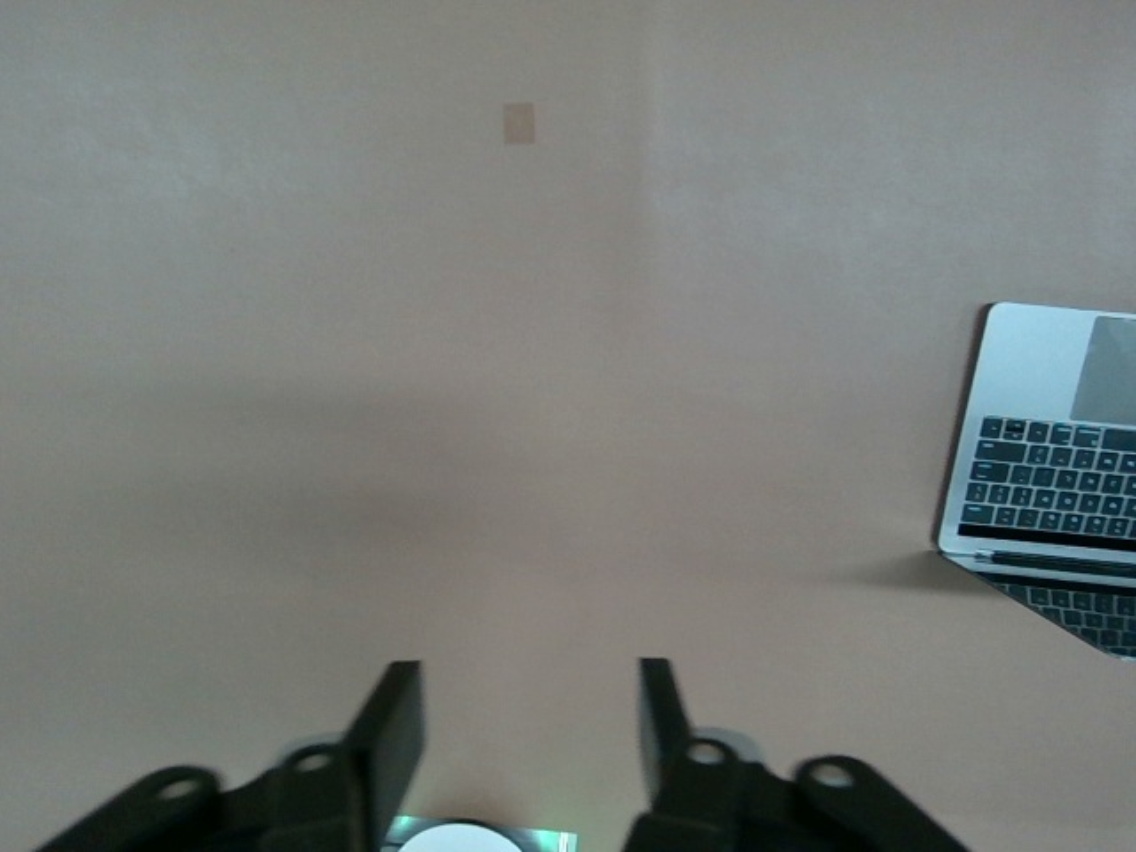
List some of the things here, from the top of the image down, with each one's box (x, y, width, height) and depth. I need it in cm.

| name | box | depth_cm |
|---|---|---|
| small beige square | [504, 103, 32, 41] | 52.1 |
| silver laptop | [937, 304, 199, 355] | 56.6 |

